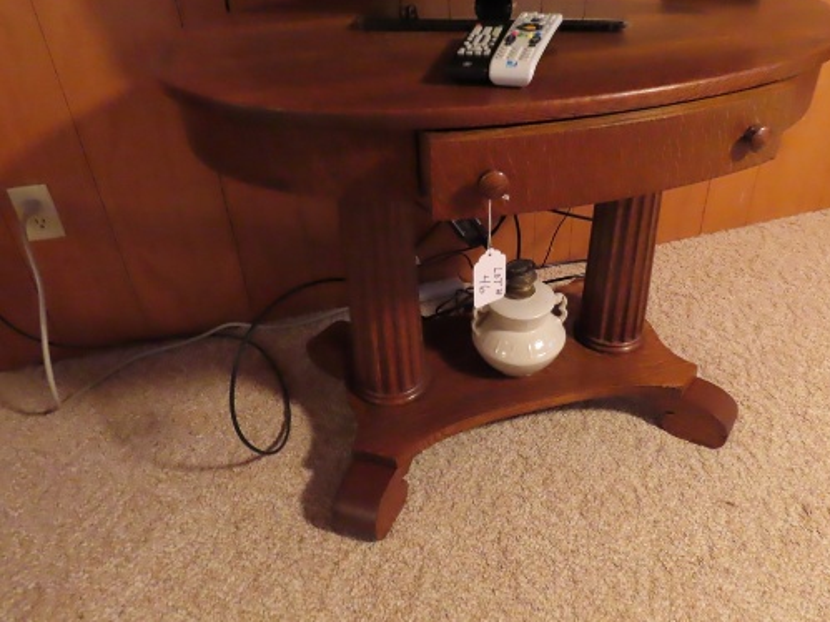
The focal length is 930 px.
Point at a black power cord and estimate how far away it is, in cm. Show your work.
Location: (285, 389)
Opposite edges: (251, 451), (288, 290)
Apparent span = √((288 − 251)² + (451 − 290)²) = 165 px
True span ≈ 31.3 cm
Distance from the camera = focal length × true span ÷ apparent span = 930 × 31.3 ÷ 165 = 176.4 cm
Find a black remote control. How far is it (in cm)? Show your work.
Location: (476, 52)
Opposite edges: (458, 80), (498, 22)
Apparent span = √((498 − 458)² + (80 − 22)²) = 70 px
True span ≈ 9.3 cm
Distance from the camera = focal length × true span ÷ apparent span = 930 × 9.3 ÷ 70 = 123.6 cm
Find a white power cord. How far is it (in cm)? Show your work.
Location: (137, 356)
Opposite edges: (40, 326), (346, 310)
Apparent span = √((346 − 40)² + (326 − 310)²) = 306 px
True span ≈ 61.5 cm
Distance from the camera = focal length × true span ÷ apparent span = 930 × 61.5 ÷ 306 = 186.9 cm
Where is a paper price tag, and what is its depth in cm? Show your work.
Location: (489, 278)
Opposite edges: (481, 306), (494, 250)
Apparent span = √((494 − 481)² + (306 − 250)²) = 57 px
True span ≈ 8.5 cm
Distance from the camera = focal length × true span ÷ apparent span = 930 × 8.5 ÷ 57 = 138.7 cm
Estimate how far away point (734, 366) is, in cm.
192.1
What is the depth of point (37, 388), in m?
1.91
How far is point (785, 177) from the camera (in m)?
2.44
